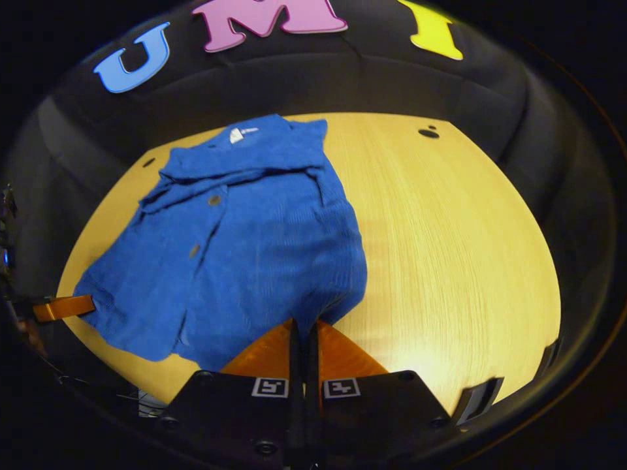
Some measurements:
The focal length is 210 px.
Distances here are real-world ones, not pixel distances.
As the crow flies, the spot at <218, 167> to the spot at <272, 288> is twenty-nine centimetres.
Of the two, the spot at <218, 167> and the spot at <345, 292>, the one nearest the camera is the spot at <345, 292>.
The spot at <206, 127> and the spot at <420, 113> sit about sixty-six centimetres from each other.
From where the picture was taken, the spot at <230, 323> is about seventeen centimetres away.
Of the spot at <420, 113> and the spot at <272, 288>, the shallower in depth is the spot at <272, 288>.
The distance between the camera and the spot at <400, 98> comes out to forty-two centimetres.
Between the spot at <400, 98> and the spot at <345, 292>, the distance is fifty-eight centimetres.
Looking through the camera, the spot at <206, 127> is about fifty-two centimetres away.
